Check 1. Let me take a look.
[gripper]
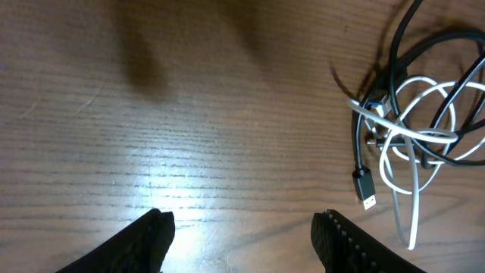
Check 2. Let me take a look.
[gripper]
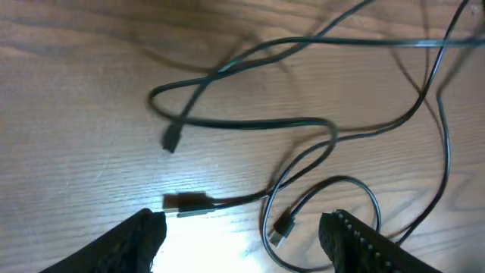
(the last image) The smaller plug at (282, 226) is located 0.178m from the end effector's fingertips.
